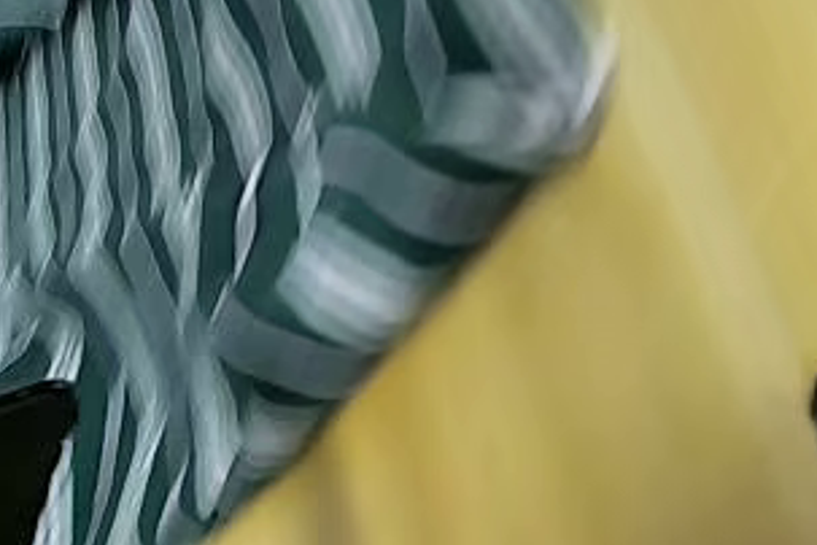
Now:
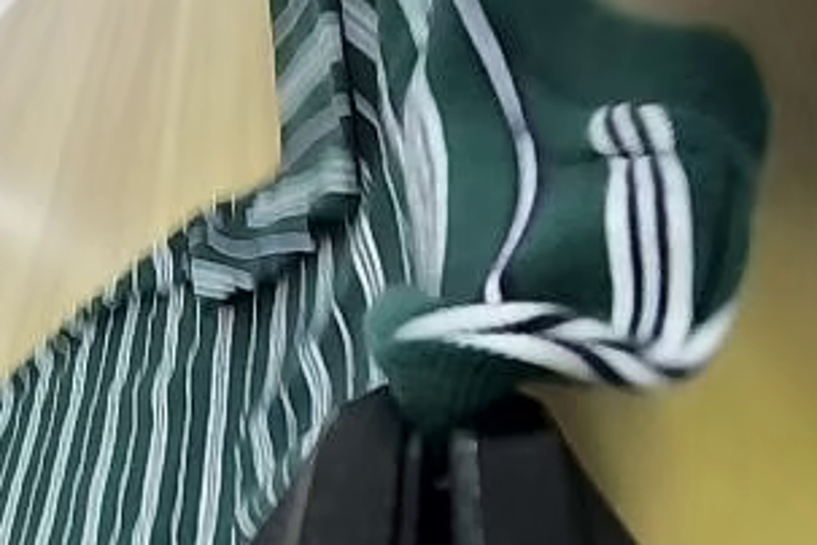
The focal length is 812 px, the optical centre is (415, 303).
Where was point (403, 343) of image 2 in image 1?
moved
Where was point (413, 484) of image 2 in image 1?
on the gripper
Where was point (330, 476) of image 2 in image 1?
on the gripper
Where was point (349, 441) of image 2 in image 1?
on the gripper
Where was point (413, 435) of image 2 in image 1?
on the gripper
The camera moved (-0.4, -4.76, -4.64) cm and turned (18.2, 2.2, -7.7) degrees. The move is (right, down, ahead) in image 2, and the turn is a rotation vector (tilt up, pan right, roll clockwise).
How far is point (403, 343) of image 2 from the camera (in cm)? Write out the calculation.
In image 1: it moved, so can't triangulate
Estimated depth ~ 8.1 cm
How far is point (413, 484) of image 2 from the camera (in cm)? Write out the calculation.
In image 1: it moves with the camera, so can't triangulate
Estimated depth ~ 7.3 cm
